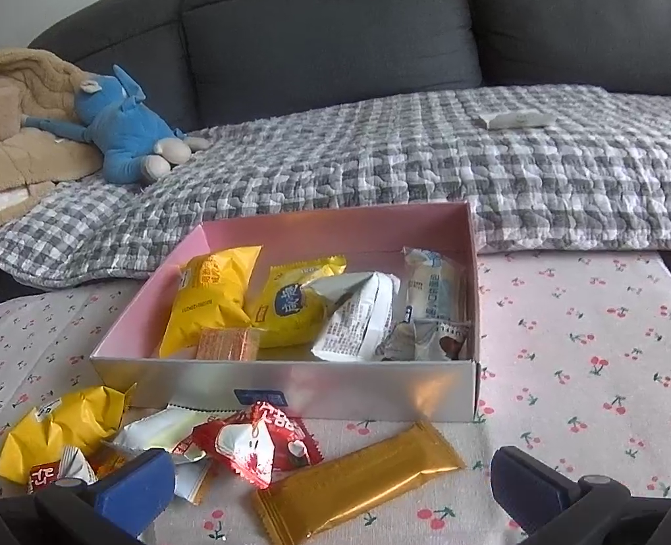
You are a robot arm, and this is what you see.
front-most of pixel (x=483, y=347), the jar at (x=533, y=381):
no jar in view
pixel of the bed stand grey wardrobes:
can't see any bed stand grey wardrobes
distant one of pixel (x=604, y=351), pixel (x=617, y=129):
pixel (x=617, y=129)
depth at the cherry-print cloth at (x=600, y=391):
25.6 centimeters
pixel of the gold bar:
(x=357, y=493)
